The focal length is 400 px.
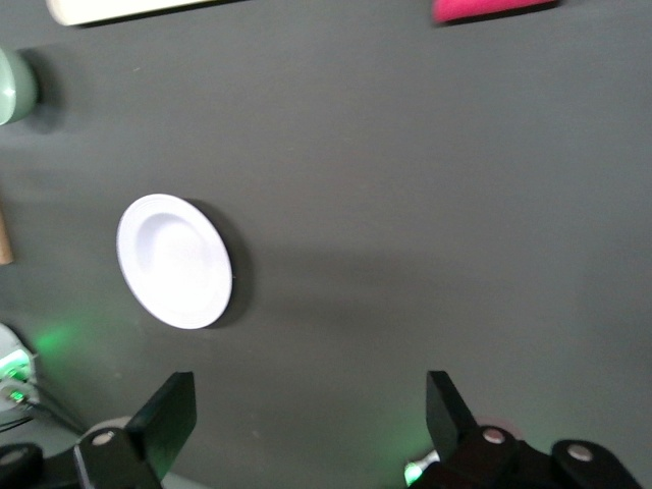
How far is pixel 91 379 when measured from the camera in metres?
0.84

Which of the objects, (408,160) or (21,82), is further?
(21,82)

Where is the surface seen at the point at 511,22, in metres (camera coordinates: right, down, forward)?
(0.182, -0.222, 0.389)

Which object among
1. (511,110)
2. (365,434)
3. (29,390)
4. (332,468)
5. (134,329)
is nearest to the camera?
(511,110)

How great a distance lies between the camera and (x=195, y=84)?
0.54 metres

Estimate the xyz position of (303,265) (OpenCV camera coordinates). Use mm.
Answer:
(-37, 27, 561)

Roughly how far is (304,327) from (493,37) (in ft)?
1.44

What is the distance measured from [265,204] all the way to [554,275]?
0.37 m

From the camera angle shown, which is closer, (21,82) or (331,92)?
(331,92)

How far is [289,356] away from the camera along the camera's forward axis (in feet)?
2.02

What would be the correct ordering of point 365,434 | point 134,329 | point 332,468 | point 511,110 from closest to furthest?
point 511,110 < point 365,434 < point 332,468 < point 134,329

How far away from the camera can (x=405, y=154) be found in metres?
0.46

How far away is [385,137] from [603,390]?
389 millimetres

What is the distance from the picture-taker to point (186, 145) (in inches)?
22.79

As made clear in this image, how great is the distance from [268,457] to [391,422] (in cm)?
26.7

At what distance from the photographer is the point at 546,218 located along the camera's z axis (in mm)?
426

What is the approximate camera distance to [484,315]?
1.581 ft

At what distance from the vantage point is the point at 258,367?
64.8 centimetres

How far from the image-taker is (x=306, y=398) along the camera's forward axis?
2.062ft

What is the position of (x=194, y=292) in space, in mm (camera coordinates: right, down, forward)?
(-218, 76, 636)

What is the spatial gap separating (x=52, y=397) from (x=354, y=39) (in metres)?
1.03

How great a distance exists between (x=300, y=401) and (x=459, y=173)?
1.413 feet

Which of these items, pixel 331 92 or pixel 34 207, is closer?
pixel 331 92
